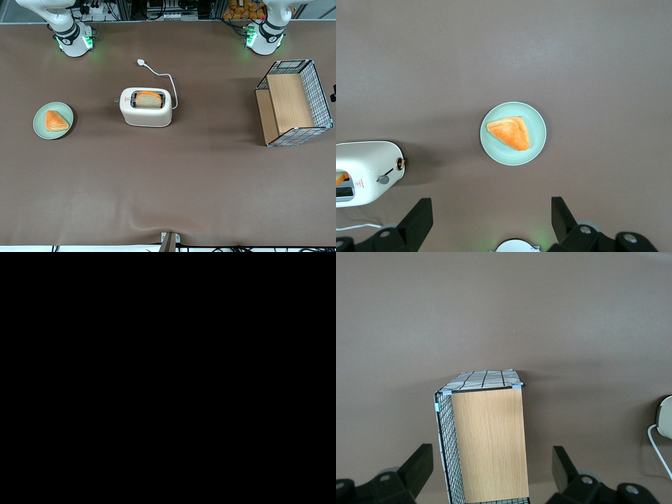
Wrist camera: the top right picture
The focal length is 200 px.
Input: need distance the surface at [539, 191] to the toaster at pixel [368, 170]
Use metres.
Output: 0.503 m
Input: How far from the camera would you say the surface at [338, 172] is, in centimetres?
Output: 50.1 cm
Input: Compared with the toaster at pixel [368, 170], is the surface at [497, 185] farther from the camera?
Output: yes
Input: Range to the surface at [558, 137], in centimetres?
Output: 64.1 cm
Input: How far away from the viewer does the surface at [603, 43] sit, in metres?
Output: 0.581 m
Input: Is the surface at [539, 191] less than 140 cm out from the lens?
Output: yes
